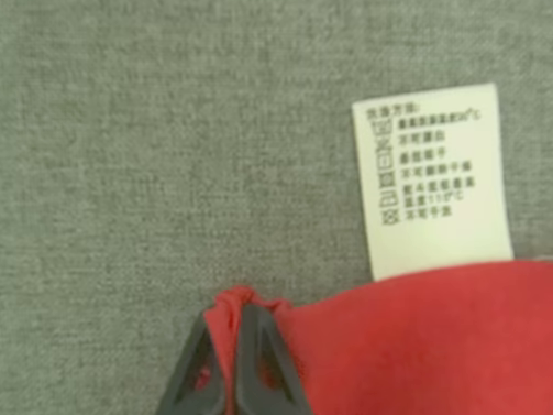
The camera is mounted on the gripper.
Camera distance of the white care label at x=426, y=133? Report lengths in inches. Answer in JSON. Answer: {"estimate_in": 3.6}
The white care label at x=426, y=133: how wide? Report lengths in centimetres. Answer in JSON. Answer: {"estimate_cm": 2.5}
